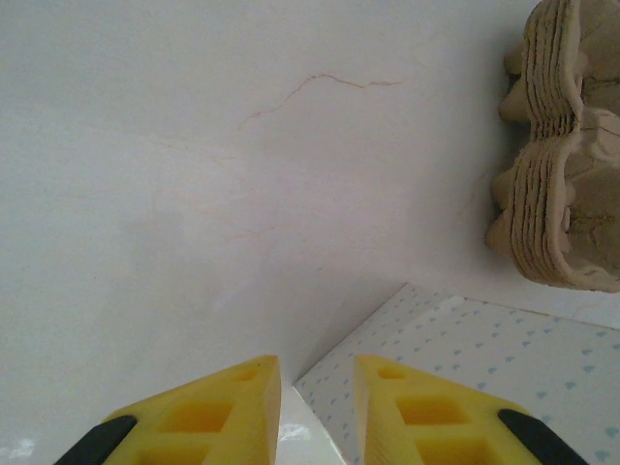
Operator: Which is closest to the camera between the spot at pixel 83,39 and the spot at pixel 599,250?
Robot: I'd say the spot at pixel 83,39.
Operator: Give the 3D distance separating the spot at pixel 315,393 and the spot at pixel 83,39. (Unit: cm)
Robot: 23.8 centimetres
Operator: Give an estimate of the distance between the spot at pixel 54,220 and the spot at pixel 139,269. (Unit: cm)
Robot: It's about 5.0 centimetres.
